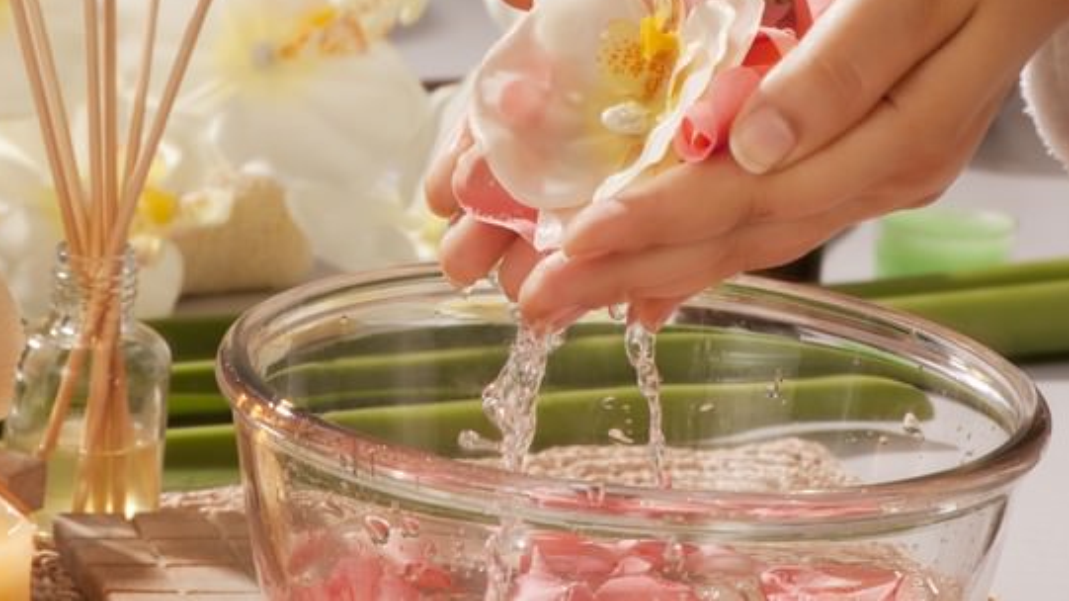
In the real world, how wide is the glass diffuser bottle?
0.044 m.
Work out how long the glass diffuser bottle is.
0.073 m.
